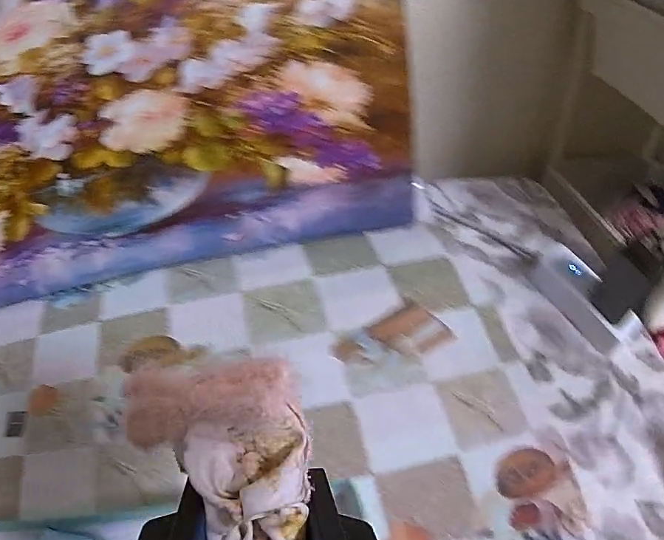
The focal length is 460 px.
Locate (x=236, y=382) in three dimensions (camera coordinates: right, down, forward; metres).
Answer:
(-0.019, 0.022, 0.087)

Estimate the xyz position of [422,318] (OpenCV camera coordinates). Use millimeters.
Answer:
(77, 38, 379)

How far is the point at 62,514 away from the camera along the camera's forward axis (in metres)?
0.243

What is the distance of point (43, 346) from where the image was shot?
346mm

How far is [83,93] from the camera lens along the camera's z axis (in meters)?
0.322

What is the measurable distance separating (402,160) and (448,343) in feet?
0.584

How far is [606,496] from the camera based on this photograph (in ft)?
0.886

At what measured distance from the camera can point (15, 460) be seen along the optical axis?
0.267 m

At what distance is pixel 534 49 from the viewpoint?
0.476 m

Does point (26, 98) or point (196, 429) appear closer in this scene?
point (196, 429)

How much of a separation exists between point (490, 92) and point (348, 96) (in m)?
0.220

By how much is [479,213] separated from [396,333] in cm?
20.3

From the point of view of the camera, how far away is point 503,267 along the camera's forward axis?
0.429 meters

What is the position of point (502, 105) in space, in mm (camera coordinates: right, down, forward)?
(215, -210, 512)

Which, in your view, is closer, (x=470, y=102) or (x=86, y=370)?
(x=86, y=370)

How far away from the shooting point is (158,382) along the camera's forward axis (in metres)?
0.089

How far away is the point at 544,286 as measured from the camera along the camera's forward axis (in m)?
0.404

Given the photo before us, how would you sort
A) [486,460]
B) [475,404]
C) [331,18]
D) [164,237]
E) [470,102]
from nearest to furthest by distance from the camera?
[486,460]
[475,404]
[331,18]
[164,237]
[470,102]

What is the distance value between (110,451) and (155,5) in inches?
14.09

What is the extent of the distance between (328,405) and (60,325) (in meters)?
0.259

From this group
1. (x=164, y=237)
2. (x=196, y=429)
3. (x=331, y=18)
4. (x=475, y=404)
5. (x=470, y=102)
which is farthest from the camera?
(x=470, y=102)

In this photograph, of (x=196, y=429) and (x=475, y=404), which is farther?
(x=475, y=404)

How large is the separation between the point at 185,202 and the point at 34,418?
0.756 feet
